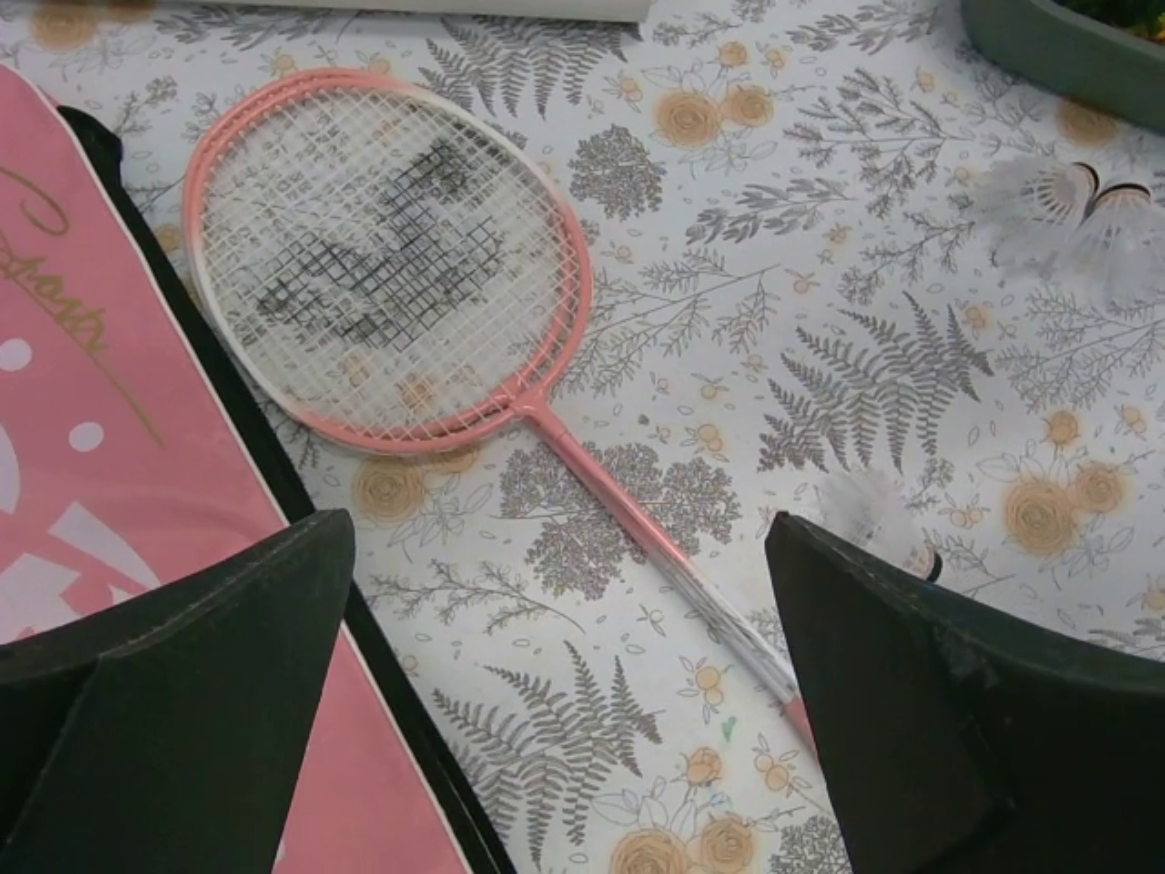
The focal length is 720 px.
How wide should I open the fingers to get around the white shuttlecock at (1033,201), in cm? Just about 7 cm.
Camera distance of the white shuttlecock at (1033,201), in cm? 44 cm from the camera.
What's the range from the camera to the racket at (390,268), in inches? That's 16 in.
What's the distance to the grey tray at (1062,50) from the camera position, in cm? Roughly 42 cm.
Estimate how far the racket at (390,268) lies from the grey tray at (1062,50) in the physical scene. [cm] I'd say 42 cm.
